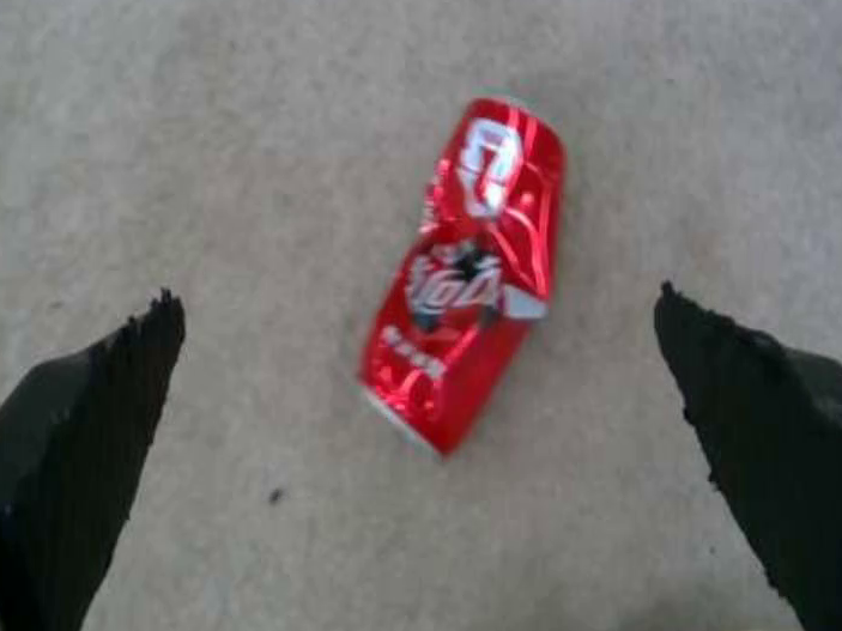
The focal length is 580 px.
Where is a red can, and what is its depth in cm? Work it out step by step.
Position in the image: (470, 290)
Endpoints: (411, 250), (548, 304)
Apparent size = √((548 − 411)² + (304 − 250)²) = 147 px
Real size ≈ 6.8 cm
Distance = focal length × real size ÷ apparent size = 580 × 6.8 ÷ 147 = 26.8 cm
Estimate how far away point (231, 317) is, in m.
0.338
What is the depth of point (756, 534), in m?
0.096
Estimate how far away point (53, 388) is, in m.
0.089
